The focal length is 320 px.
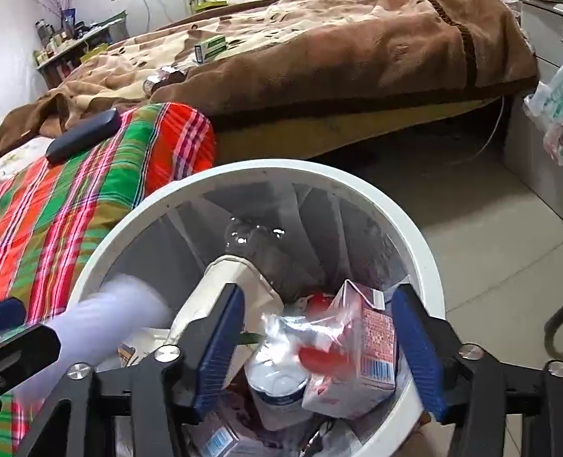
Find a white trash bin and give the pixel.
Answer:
(421, 283)

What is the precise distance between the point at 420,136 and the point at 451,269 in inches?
21.50

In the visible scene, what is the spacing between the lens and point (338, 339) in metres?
0.163

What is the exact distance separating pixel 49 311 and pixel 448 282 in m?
0.729

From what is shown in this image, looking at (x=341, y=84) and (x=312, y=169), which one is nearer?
(x=312, y=169)

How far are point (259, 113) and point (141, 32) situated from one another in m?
2.365

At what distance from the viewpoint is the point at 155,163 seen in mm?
380

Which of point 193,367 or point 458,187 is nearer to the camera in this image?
point 193,367

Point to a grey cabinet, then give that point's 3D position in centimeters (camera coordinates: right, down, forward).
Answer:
(544,170), at (73.5, -15.8, 65.7)

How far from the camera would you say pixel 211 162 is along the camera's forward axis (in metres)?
0.536

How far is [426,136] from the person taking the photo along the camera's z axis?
39.17 inches

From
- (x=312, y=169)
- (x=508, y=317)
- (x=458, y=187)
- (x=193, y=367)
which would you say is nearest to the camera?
(x=193, y=367)

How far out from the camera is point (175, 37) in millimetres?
1101

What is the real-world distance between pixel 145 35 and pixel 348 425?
1.826 m

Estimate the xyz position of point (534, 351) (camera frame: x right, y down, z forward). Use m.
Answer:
(0.522, 0.273, 0.474)

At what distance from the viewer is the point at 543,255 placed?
0.605 meters

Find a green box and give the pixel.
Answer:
(209, 49)

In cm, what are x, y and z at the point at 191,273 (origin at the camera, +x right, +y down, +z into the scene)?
(-7.9, 3.9, 26.7)

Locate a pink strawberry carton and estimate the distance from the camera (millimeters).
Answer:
(364, 355), 149 millimeters

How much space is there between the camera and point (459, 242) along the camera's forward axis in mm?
710

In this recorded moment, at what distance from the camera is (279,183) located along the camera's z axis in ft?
0.797
